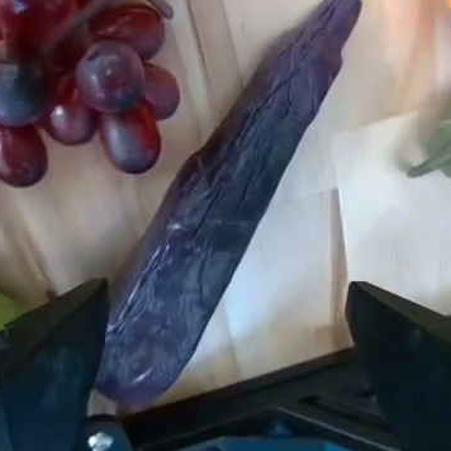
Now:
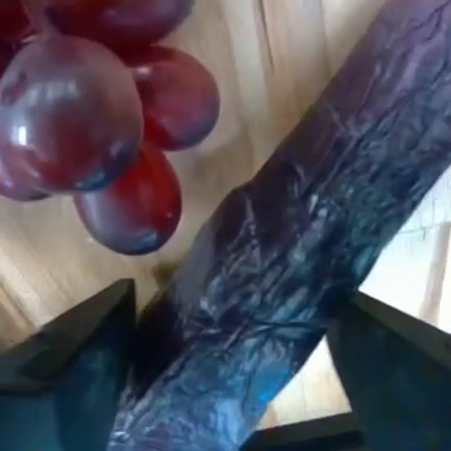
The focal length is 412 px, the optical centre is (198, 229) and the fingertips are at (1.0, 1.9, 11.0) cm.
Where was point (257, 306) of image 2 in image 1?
[210, 208]
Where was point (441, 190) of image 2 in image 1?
[325, 162]
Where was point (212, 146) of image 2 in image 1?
[176, 132]
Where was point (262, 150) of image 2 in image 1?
[207, 131]
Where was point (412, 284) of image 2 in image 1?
[322, 237]
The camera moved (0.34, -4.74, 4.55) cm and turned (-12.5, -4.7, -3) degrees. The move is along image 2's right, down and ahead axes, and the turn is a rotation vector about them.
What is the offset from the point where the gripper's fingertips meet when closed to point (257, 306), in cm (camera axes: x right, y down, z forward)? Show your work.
In image 1: (210, 208)
Lens distortion: small
With the camera's turn undone = (210, 208) rotated by (12.5, 4.7, 3) degrees = (249, 117)
Disparity in y = 117 − 306 = -189 px
Pixels from centre = 117 − 229 = -112 px
Depth = (focal length × move down − pixels from centre × move ahead) / disparity = (412 × (-4.74) − (-112) × 4.55) / (-189) = (-1952.88 − (-509.6)) / (-189) = -1443.28 / (-189) = 7.6 cm
Right of the camera = (x − centre x) × depth / focal length = (257 − 198) × 7.6 / 412 = 1.1 cm
Down from the camera = (y − centre y) × depth / focal length = (306 − 229) × 7.6 / 412 = 1.4 cm
Offset = (right, down, depth) − fingertips = (1.1, 1.4, 7.6) − (1.0, 1.9, 11.0) = (0.1, -0.5, -3.4) cm
Between the fingers? maybe
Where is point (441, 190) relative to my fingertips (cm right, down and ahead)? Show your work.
In image 1: (325, 162)
Lens distortion: small
With the camera's turn undone = (325, 162) rotated by (12.5, 4.7, 3) degrees = (379, 70)
Disparity in y = 70 − 190 = -120 px
Pixels from centre = 70 − 229 = -159 px
Depth = (focal length × move down − pixels from centre × move ahead) / disparity = (412 × (-4.74) − (-159) × 4.55) / (-120) = (-1952.88 − (-723.45)) / (-120) = -1229.43 / (-120) = 10.2 cm
Right of the camera = (x − centre x) × depth / focal length = (441 − 198) × 10.2 / 412 = 6.0 cm
Down from the camera = (y − centre y) × depth / focal length = (190 − 229) × 10.2 / 412 = -1.0 cm
Offset = (right, down, depth) − fingertips = (6.0, -1.0, 10.2) − (1.0, 1.9, 11.0) = (5.0, -2.9, -0.8) cm
Between the fingers? no
